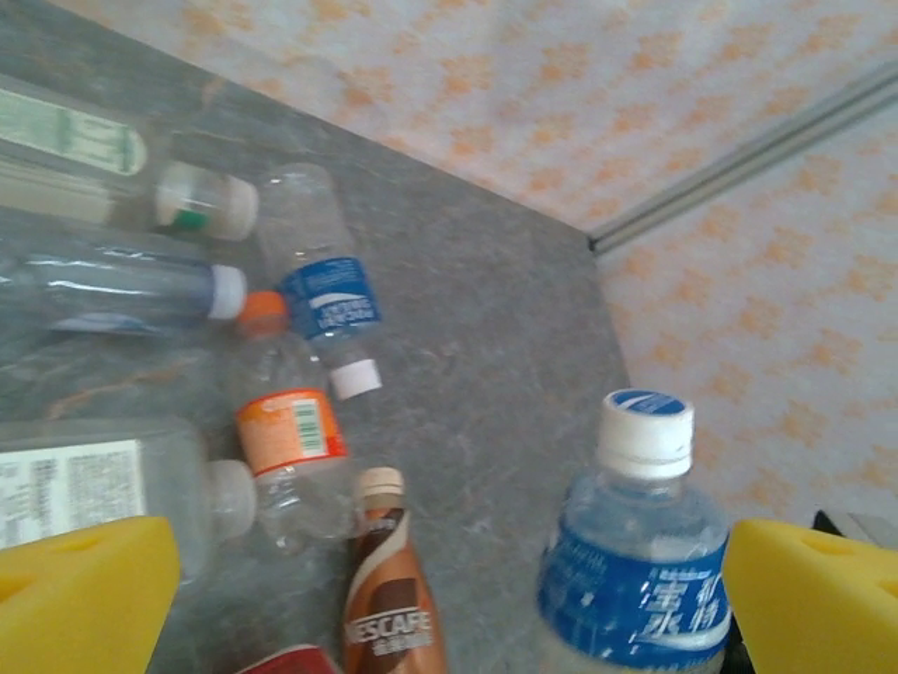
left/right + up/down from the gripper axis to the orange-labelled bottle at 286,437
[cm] It's 8.8 cm left and 10.6 cm down.
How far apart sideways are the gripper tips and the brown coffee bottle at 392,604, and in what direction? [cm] Just about 3.2 cm left.
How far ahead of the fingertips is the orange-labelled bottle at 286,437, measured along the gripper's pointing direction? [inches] Close to 6.9 in.
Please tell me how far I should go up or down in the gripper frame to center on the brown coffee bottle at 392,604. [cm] It's 20.0 cm down in the gripper's frame.
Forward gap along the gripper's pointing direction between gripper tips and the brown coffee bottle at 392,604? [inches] 5.7 in along the approach axis.
